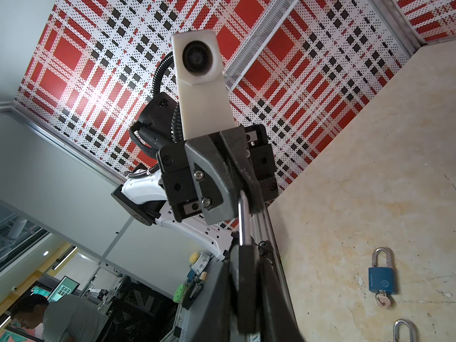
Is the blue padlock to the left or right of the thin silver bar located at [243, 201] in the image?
right
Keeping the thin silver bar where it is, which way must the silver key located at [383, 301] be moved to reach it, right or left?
left
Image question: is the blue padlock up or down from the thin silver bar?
down
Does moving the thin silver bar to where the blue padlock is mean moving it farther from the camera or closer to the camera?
farther
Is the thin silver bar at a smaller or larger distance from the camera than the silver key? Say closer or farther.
closer
